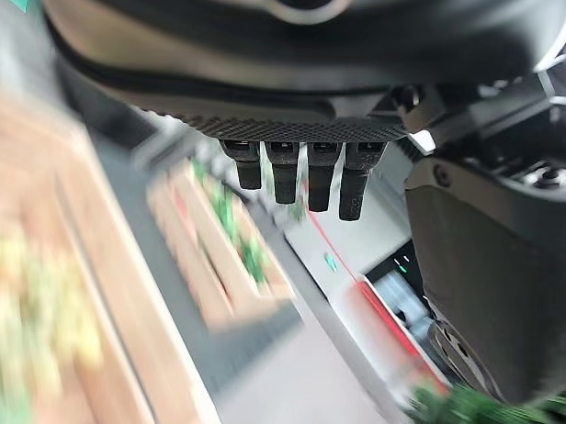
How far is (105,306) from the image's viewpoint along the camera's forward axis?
36.2cm

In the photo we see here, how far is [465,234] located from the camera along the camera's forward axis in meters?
0.063

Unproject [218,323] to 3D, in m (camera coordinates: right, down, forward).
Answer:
(-0.138, 0.241, 0.603)

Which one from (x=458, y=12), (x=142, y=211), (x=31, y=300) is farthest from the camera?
(x=142, y=211)

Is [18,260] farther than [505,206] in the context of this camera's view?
Yes

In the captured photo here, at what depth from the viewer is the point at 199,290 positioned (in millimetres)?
635

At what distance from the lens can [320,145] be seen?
119 mm

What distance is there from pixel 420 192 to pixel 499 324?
0.037m

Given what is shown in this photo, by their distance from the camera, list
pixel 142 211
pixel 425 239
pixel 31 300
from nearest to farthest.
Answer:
pixel 425 239 → pixel 31 300 → pixel 142 211

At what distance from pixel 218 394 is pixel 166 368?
21.9cm

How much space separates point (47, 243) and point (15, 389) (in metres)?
0.219

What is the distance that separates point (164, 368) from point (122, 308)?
0.302 ft

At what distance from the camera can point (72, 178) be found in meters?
0.429

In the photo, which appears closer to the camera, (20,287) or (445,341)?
(445,341)

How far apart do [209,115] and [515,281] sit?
7.6 centimetres

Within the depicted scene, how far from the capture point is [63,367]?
0.310 meters

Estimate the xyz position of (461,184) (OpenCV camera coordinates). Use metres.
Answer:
(0.039, -0.006, 0.060)

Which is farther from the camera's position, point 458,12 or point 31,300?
point 31,300

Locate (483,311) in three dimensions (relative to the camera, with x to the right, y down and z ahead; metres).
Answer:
(0.051, 0.025, 0.067)

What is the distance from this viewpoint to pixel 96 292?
36.9 cm

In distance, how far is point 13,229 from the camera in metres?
0.403

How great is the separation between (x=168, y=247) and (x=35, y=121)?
0.368 m

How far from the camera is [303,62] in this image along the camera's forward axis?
0.165 ft
